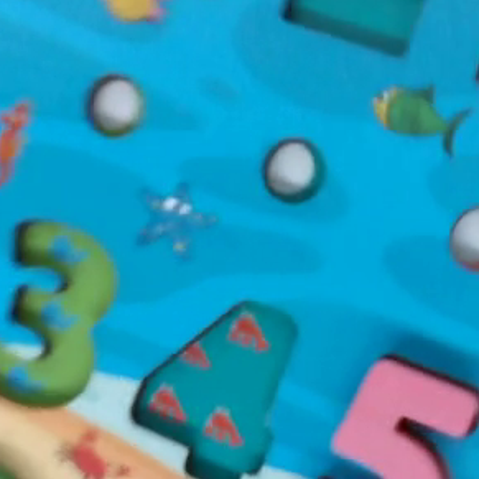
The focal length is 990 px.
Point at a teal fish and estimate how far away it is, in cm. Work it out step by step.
Position in the image: (404, 111)
Edges: (380, 95), (457, 128)
Size in pixels = sqrt((457 - 380)**2 + (128 - 95)**2) = 84 px
Real size ~ 1.5 cm
Depth = focal length * real size / size in pixels = 990 * 1.5 / 84 = 17.7 cm
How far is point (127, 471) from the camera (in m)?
0.204
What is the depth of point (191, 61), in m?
0.192
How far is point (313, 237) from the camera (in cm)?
19.0
